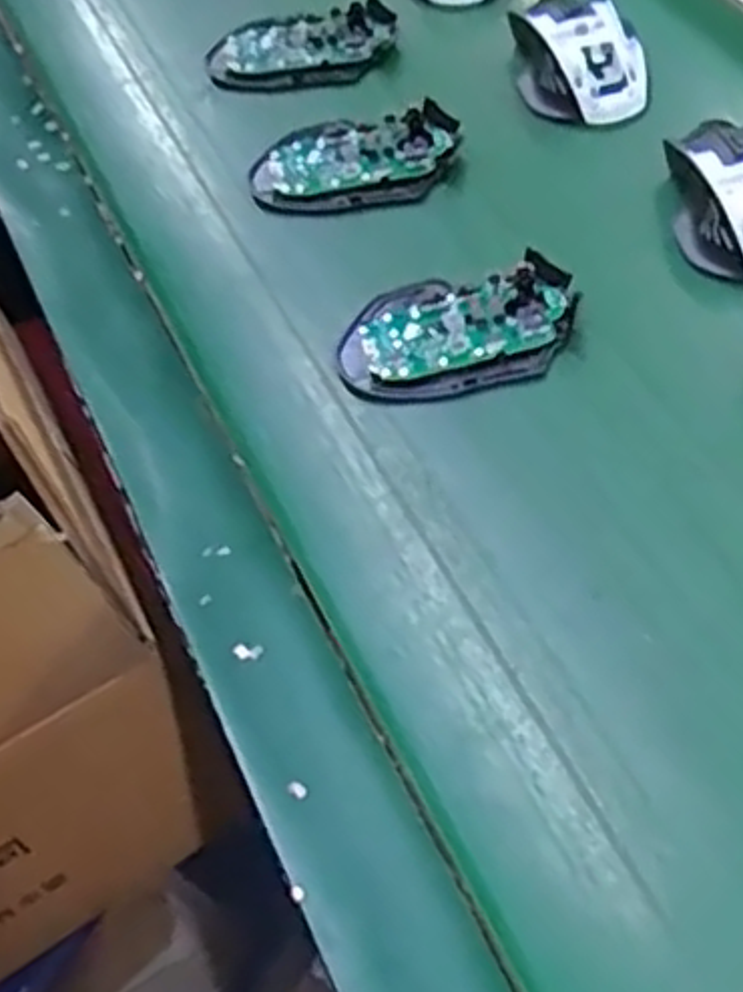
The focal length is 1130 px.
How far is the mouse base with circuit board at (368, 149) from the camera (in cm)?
62.8
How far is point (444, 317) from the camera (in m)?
0.538
